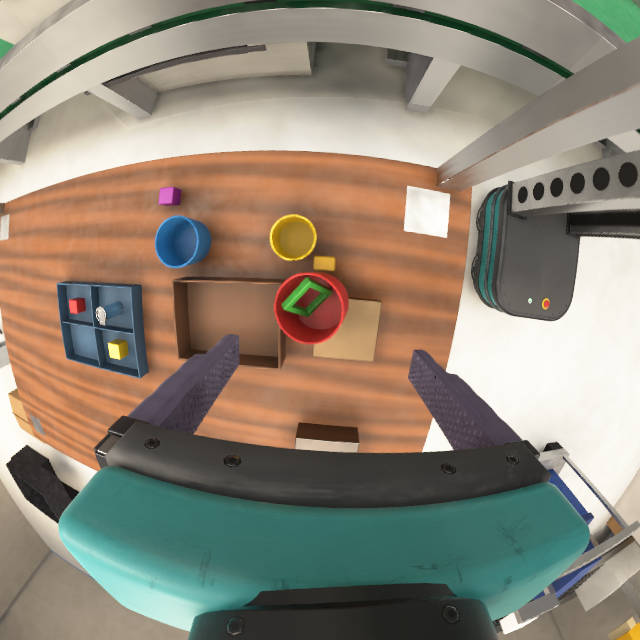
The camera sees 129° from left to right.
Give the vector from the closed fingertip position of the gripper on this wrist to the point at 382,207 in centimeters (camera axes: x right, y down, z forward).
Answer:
(8.2, -18.4, 16.0)

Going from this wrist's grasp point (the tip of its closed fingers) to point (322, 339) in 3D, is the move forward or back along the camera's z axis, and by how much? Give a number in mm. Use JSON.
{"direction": "forward", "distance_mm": 134}

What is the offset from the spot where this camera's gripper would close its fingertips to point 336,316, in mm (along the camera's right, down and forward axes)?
(18, -33, 174)

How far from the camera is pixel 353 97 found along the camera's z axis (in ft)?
3.359

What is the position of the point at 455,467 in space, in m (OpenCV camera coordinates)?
(0.038, 0.041, 0.066)

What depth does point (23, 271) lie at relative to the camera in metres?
0.413

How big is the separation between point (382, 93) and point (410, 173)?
3.562ft

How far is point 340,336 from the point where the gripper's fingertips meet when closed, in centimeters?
19.5

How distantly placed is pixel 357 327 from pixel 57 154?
2253mm

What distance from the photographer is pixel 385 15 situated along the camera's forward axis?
1.259 ft

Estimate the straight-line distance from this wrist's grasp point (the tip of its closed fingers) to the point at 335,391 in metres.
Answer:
0.246

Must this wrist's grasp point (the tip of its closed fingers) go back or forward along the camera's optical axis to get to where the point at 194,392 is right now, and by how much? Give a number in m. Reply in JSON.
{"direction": "back", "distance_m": 0.086}

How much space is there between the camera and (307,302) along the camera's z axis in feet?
1.267

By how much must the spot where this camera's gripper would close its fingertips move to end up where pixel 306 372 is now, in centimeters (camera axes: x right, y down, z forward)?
(-2.5, 5.3, 22.4)

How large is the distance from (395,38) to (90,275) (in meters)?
0.917

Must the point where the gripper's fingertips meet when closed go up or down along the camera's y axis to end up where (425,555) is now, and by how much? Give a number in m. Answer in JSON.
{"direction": "down", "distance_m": 0.018}

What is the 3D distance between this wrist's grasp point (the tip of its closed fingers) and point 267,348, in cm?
23.0

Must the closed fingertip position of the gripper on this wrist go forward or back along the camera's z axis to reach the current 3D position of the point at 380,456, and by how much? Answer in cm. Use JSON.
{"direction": "back", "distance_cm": 13.4}

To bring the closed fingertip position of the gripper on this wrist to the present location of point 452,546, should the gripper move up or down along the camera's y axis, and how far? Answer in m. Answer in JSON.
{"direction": "down", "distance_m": 0.018}

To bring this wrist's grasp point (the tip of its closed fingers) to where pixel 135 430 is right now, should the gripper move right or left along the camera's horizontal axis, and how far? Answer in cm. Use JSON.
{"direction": "left", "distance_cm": 5.9}
